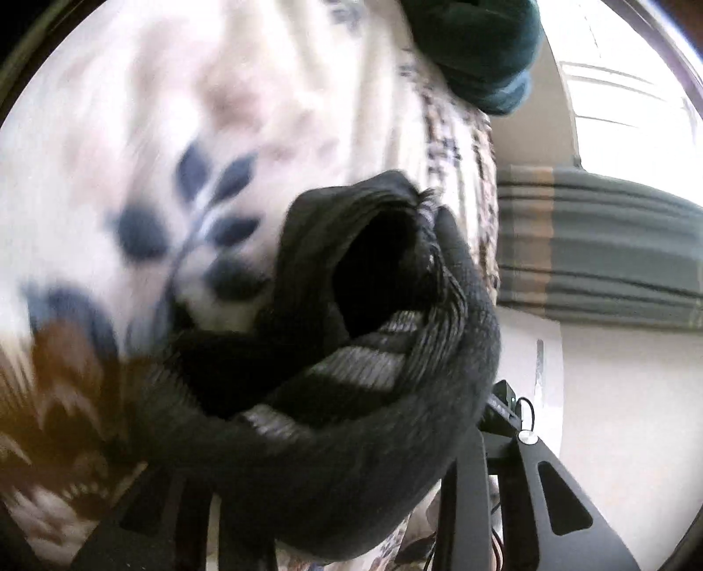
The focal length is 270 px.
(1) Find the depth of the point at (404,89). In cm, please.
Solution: 24.7
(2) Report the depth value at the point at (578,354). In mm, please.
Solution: 1059
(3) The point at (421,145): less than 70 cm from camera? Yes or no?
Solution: Yes.
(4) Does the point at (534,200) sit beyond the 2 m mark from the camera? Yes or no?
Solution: No.
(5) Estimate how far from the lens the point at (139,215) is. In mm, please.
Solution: 74
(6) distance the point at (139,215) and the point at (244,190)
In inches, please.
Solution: 2.1
